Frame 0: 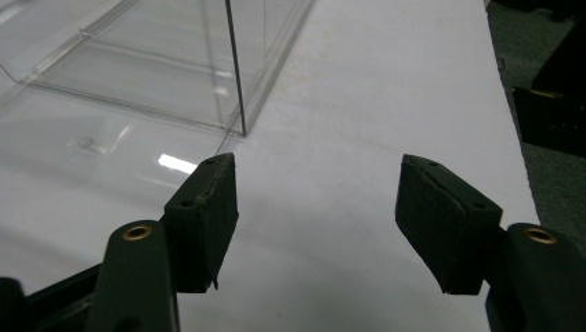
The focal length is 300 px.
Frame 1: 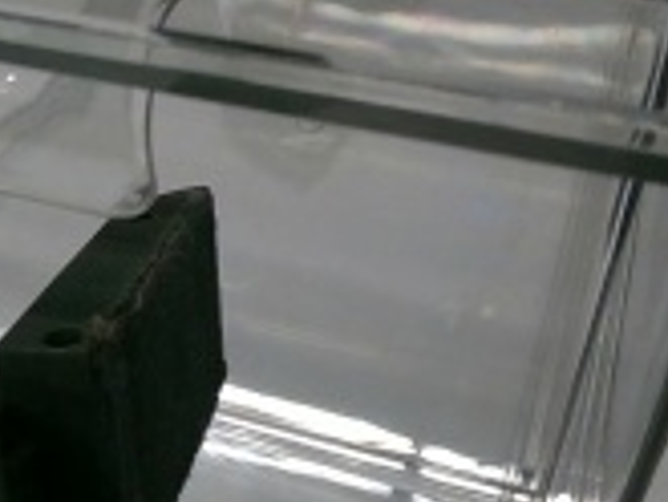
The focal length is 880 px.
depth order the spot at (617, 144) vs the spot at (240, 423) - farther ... the spot at (240, 423)
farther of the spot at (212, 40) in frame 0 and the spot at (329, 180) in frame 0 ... the spot at (212, 40) in frame 0
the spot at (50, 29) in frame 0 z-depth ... 218 millimetres
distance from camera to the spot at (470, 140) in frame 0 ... 177 millimetres
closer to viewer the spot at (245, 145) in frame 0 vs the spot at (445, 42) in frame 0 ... the spot at (245, 145) in frame 0
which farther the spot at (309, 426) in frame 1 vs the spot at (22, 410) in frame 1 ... the spot at (309, 426) in frame 1
